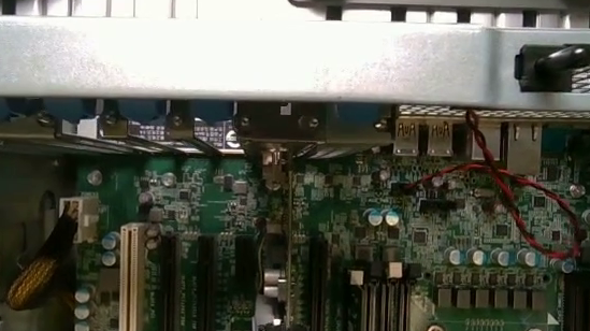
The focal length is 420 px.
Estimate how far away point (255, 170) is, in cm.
23.9
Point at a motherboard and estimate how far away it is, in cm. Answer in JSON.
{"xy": [419, 283], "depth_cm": 23.7}
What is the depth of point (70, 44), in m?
0.09
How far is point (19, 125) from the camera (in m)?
0.13
